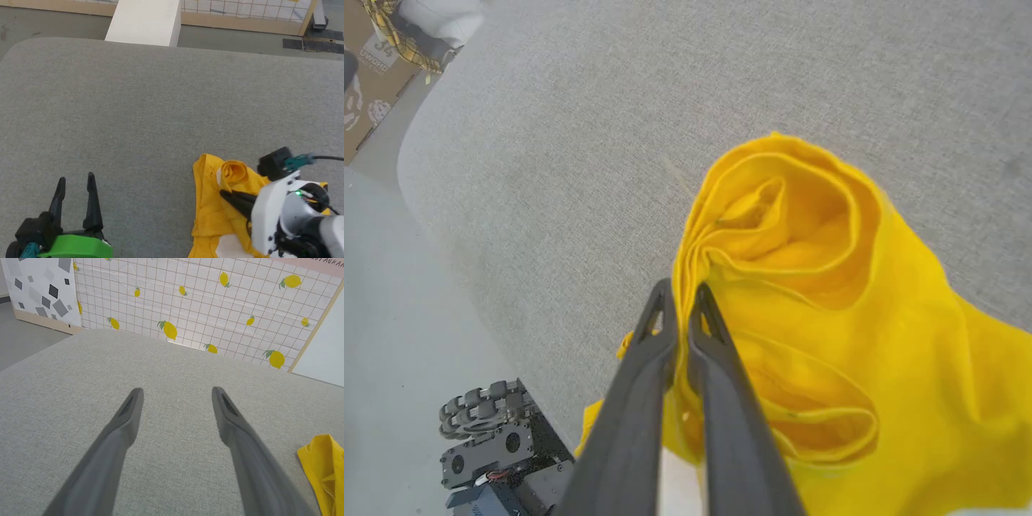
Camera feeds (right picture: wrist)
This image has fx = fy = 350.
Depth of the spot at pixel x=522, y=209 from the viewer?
About 26 cm.
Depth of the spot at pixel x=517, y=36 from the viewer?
About 33 cm.
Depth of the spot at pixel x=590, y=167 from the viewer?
About 24 cm.
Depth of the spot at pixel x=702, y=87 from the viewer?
About 22 cm.
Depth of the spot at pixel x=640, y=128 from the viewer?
About 23 cm.
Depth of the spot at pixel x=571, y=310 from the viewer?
About 22 cm.
